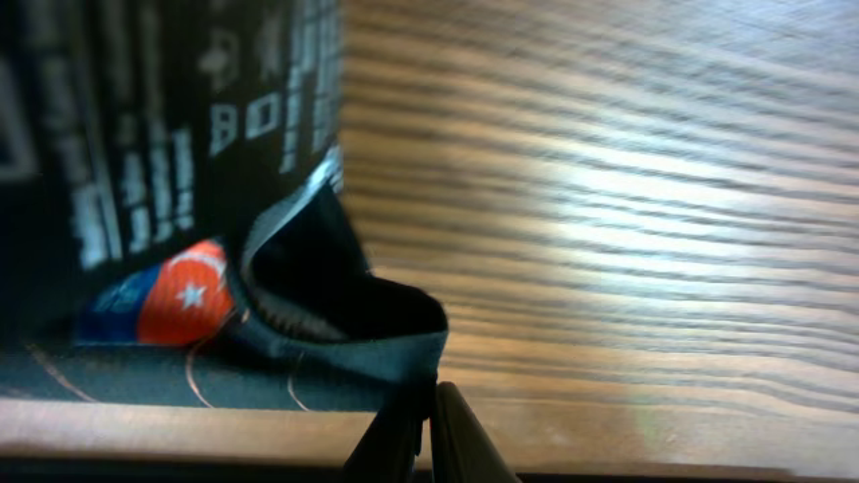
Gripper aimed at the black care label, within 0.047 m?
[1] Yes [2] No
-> 2
